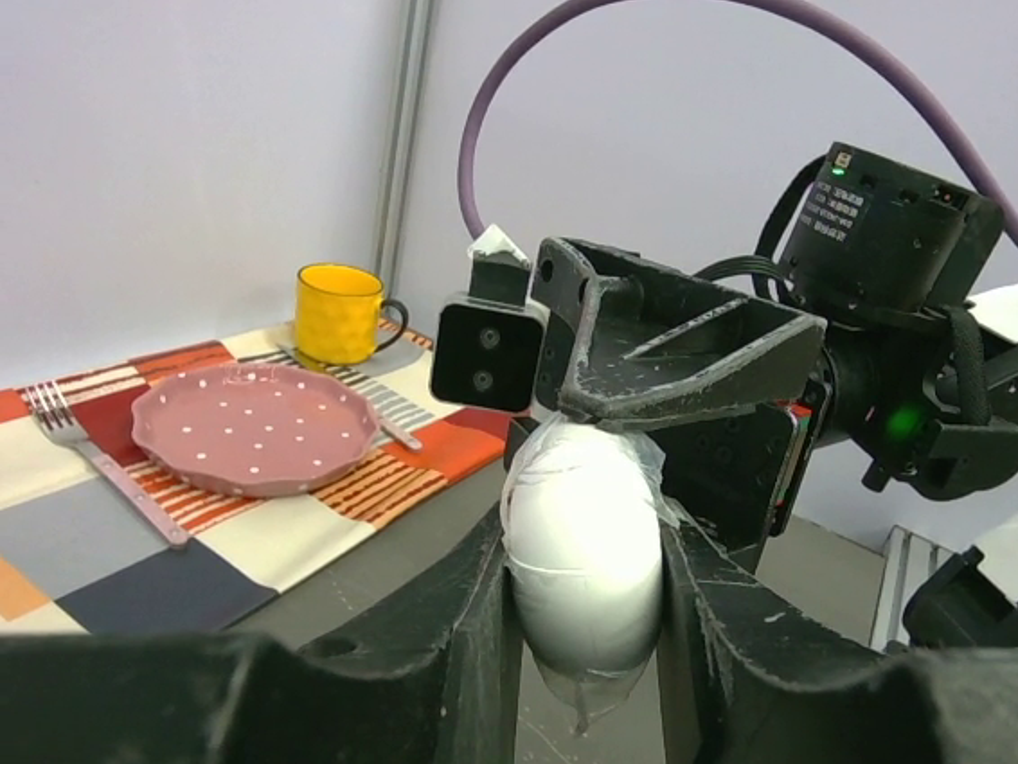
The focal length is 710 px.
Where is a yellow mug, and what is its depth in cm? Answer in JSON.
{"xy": [342, 302], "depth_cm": 72.5}
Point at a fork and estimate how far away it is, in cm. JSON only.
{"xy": [45, 398], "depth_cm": 57.2}
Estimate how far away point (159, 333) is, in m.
0.717
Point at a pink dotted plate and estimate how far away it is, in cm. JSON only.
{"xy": [261, 432], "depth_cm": 61.2}
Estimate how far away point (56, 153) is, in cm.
56.7
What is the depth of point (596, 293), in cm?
19.6
